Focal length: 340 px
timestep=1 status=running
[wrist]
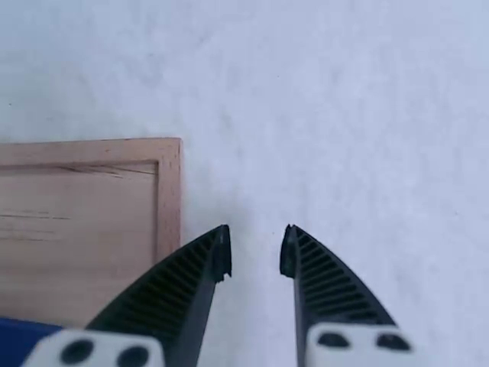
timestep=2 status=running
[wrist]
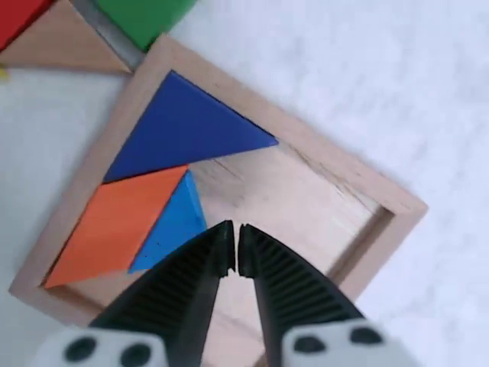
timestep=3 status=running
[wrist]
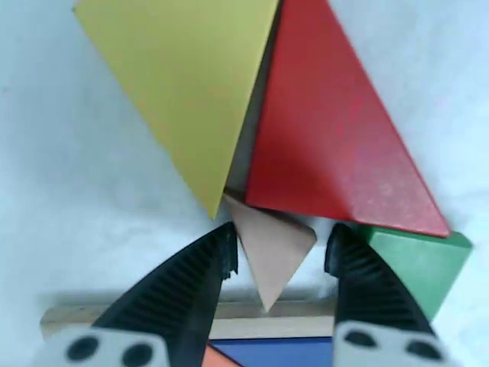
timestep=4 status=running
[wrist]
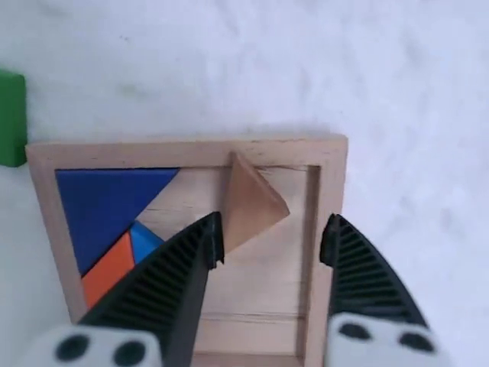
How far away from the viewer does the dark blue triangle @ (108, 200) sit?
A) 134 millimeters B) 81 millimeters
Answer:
A) 134 millimeters
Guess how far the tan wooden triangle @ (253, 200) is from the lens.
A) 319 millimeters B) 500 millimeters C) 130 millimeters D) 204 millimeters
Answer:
C) 130 millimeters
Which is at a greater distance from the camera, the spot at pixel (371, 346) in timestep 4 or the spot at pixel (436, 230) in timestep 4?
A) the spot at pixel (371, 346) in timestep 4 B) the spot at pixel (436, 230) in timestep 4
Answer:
B) the spot at pixel (436, 230) in timestep 4
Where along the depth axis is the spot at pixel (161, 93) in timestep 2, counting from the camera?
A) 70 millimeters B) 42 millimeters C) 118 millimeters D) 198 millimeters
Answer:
C) 118 millimeters
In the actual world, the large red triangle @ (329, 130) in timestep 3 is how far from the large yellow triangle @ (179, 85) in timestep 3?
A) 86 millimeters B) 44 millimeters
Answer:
B) 44 millimeters
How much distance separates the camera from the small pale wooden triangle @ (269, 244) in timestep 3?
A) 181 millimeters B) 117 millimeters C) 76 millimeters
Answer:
B) 117 millimeters
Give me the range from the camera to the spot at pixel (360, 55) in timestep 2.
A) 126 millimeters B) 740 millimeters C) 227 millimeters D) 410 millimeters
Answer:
A) 126 millimeters
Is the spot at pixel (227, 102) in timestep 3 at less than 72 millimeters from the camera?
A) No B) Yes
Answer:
A) No
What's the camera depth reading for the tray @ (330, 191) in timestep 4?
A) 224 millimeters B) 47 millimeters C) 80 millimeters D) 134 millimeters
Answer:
D) 134 millimeters
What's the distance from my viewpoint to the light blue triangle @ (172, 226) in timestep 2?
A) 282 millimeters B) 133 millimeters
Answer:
B) 133 millimeters
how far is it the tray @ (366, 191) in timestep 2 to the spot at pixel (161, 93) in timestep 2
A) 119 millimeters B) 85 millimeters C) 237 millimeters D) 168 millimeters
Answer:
B) 85 millimeters
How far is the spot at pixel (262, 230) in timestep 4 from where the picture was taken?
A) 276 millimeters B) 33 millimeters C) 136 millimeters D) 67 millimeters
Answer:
C) 136 millimeters
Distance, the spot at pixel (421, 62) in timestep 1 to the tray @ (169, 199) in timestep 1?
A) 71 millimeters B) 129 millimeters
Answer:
B) 129 millimeters
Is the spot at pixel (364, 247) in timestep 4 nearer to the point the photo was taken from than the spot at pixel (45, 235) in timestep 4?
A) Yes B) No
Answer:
A) Yes
